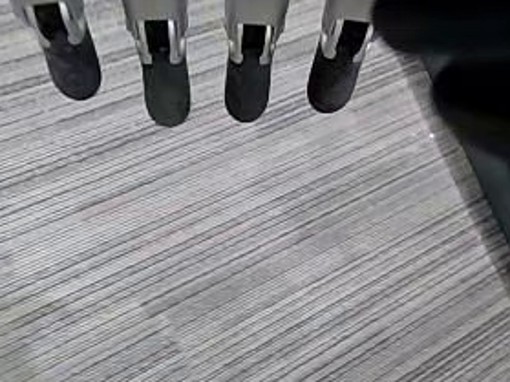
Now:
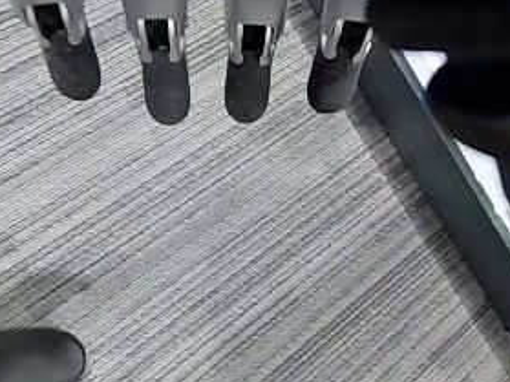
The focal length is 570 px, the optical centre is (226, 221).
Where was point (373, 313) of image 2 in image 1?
[457, 367]
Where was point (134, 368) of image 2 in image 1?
[227, 379]
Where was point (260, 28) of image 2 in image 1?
on the gripper
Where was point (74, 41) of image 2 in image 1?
on the gripper
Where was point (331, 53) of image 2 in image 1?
on the gripper
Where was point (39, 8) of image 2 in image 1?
on the gripper
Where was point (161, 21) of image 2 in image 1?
on the gripper
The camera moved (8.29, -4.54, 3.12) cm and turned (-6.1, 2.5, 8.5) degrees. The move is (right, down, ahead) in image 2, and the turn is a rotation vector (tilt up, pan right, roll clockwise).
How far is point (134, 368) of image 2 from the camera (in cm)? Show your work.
Same point in image 1: (227, 379)
Lens distortion: small
With the camera's turn undone = (227, 379) rotated by (6.1, -2.5, -8.5) degrees = (221, 315)
Disparity in x = 221 - 134 = 87 px
Pixels from centre = 221 - 226 = -5 px
Depth = (focal length * move right - pixels from centre * move ahead) / disparity = (570 * 8.29 - (-5) * 3.12) / 87 = (4725.3 - (-15.6)) / 87 = 4740.9 / 87 = 54.5 cm
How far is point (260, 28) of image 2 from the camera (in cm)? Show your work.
Same point in image 1: it moves with the camera, so can't triangulate
Depth ~ 16.0 cm
